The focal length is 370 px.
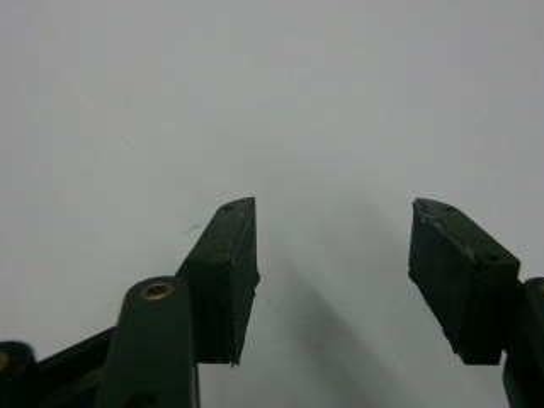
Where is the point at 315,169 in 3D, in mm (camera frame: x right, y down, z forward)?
(20, -16, 166)

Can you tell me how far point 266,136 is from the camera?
17.4cm

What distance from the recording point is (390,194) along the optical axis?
0.16m

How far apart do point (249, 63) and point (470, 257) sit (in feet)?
0.53

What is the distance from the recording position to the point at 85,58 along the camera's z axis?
0.20 m

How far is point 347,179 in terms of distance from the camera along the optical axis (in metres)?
0.16

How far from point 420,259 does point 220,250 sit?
0.171 feet

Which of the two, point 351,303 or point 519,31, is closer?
point 351,303

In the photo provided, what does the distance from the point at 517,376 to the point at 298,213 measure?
0.334 ft

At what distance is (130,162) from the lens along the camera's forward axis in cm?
16.7

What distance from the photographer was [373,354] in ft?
0.42

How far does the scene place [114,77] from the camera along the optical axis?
19.1 cm

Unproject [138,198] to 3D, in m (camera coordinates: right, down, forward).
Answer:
(-0.055, -0.002, 0.159)

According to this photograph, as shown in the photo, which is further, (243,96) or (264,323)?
(243,96)

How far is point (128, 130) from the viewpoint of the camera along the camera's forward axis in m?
0.17

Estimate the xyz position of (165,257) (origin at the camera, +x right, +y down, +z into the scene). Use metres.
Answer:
(-0.041, 0.021, 0.147)

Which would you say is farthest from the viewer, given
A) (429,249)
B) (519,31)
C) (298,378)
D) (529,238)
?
(519,31)

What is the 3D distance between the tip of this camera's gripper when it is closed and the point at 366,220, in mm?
49

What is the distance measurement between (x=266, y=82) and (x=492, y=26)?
0.15m

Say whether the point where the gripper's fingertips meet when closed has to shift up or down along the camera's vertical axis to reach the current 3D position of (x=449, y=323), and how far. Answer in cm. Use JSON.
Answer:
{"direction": "down", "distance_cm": 1.8}

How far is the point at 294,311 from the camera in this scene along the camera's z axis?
137mm

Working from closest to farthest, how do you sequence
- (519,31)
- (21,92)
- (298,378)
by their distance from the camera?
(298,378) < (21,92) < (519,31)

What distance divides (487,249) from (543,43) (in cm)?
21.5

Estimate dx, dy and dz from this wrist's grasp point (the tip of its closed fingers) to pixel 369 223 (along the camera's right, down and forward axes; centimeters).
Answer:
(2.3, 0.0, 4.3)

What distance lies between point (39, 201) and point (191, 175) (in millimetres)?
61

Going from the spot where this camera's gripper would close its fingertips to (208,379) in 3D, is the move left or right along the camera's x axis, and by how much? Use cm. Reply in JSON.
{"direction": "left", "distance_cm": 4.0}
